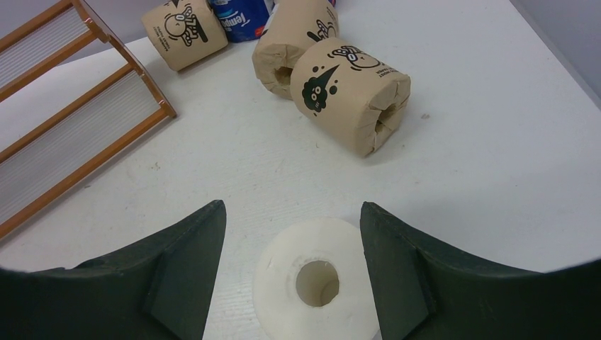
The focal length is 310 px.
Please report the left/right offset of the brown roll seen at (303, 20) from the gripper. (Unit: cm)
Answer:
Right 1.1 cm.
